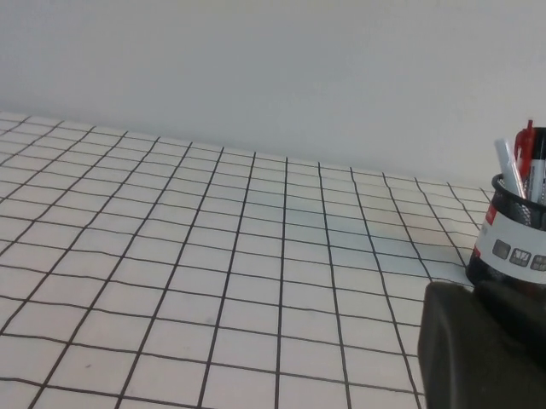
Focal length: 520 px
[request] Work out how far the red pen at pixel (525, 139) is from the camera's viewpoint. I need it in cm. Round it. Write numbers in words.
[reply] Fifty centimetres
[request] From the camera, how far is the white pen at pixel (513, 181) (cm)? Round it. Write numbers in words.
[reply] Forty-nine centimetres
